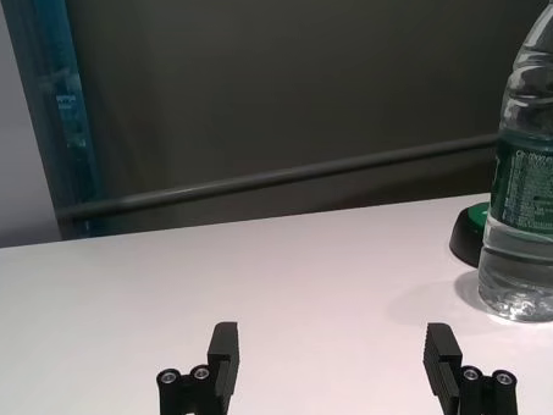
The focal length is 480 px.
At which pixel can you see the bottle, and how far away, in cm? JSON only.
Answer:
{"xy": [546, 186], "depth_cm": 26.6}

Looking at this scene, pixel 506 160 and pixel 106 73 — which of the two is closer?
pixel 506 160

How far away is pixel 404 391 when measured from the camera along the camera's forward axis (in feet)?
0.86

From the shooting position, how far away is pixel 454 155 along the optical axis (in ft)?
3.29

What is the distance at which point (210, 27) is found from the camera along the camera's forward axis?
80.1cm

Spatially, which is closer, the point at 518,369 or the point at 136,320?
the point at 518,369

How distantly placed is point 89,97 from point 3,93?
371 mm

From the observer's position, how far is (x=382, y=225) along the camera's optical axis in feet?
1.50

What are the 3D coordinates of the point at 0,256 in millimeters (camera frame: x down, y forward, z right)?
(45, 446, -249)

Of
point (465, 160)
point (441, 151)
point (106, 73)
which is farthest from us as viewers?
point (465, 160)

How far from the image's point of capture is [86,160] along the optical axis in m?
0.83

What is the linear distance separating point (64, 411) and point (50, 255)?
0.680 ft

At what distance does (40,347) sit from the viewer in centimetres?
32.1

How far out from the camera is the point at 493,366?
0.893ft

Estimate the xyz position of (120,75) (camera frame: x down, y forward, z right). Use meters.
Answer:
(-0.215, 0.792, -0.253)

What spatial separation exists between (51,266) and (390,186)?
71.6cm

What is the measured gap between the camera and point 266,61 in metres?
0.85

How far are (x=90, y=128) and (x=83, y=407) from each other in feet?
2.05
